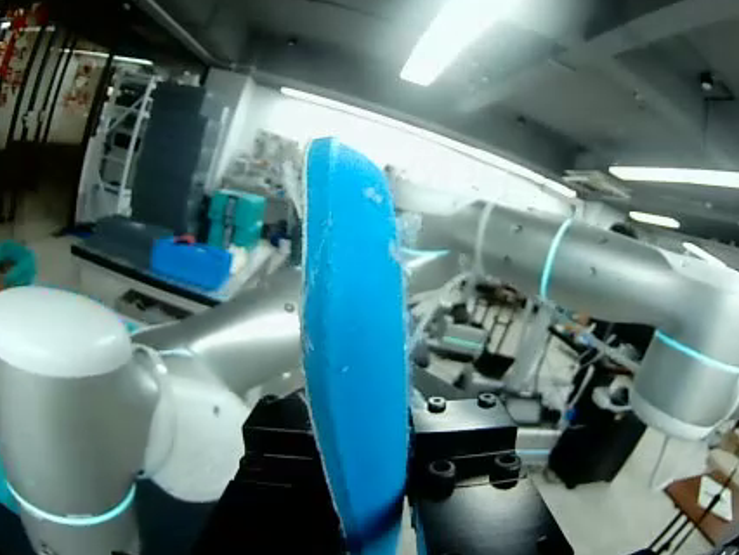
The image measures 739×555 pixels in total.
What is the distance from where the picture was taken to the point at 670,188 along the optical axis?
3.436m

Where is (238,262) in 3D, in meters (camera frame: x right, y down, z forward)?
(-0.681, -0.066, 1.827)

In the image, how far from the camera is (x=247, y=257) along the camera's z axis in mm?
1952

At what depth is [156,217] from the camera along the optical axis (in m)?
1.619

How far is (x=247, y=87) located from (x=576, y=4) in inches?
152.49

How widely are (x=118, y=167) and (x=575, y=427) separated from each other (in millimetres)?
4496

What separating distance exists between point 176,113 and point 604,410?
108.41 inches

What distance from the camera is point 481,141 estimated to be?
4135mm

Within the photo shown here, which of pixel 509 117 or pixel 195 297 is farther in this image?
pixel 509 117

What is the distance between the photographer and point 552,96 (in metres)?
2.944

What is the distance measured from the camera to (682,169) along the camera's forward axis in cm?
267.6

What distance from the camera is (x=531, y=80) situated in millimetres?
2637

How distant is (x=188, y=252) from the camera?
137.0 cm

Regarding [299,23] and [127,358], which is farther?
[299,23]

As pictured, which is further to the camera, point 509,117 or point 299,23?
point 509,117

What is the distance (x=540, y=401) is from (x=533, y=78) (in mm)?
2553

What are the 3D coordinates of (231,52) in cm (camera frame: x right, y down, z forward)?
(-172.9, -269.8, 365.1)

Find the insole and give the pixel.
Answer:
(356, 365)
